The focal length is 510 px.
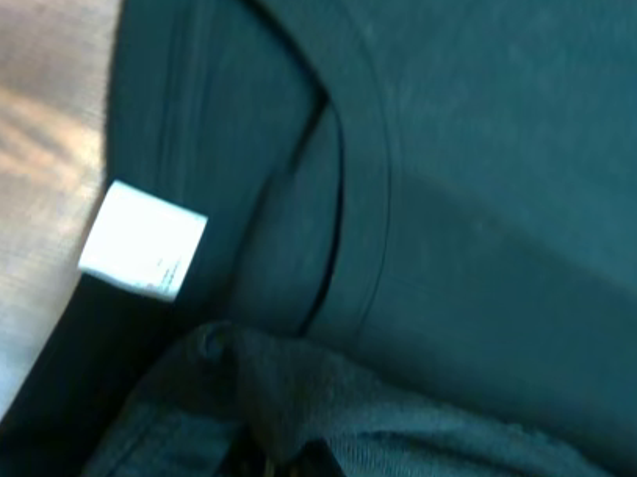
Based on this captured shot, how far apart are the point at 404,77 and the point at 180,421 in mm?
137

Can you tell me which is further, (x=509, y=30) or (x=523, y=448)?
(x=523, y=448)

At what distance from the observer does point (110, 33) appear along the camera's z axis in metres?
0.150

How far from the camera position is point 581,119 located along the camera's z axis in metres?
0.208

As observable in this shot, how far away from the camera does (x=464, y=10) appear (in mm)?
184

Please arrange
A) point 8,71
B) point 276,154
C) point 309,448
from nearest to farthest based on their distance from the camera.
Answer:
point 309,448, point 8,71, point 276,154

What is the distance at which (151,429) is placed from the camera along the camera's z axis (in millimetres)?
153

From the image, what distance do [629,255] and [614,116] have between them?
60 mm

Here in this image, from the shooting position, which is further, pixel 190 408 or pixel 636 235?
pixel 636 235

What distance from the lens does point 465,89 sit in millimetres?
189

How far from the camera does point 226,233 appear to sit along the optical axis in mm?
169

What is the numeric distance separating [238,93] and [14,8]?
0.223 feet

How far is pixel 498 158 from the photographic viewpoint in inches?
7.75

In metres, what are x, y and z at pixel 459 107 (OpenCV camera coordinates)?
(0.050, -0.047, 0.189)

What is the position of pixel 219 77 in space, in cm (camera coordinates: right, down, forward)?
(-3.2, -5.2, 16.3)

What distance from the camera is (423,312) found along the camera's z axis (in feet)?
0.641

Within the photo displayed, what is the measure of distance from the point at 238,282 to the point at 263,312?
14mm

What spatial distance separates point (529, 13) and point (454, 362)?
13.4cm

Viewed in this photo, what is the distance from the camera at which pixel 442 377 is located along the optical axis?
20.3 cm

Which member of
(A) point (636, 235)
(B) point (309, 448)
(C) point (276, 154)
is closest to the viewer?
(B) point (309, 448)

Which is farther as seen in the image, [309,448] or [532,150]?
[532,150]

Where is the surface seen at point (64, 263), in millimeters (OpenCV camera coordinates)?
(-80, 8, 155)

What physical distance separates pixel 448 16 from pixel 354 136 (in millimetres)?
54
